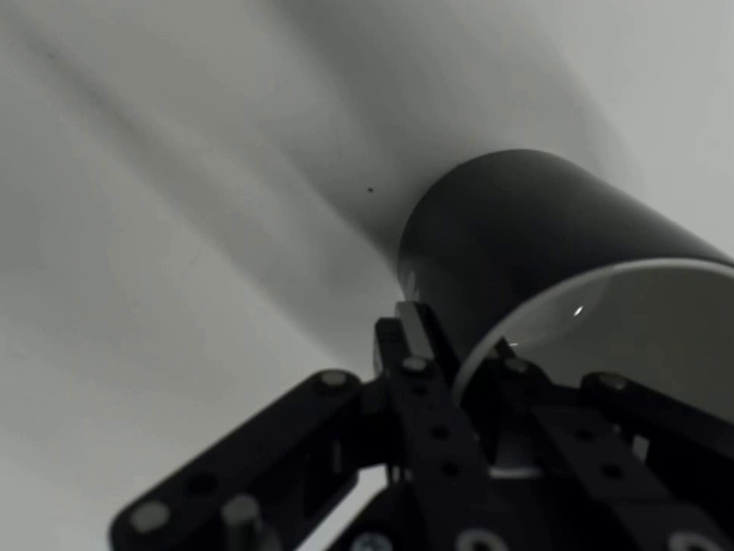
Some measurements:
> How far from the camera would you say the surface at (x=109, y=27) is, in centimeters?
18.2
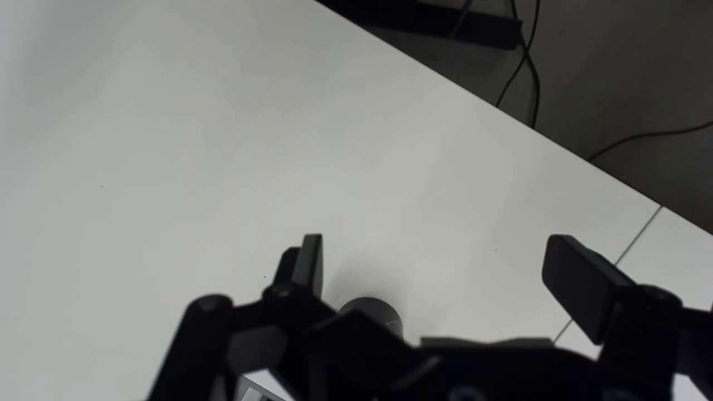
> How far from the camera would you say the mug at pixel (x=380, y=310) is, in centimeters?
44.9
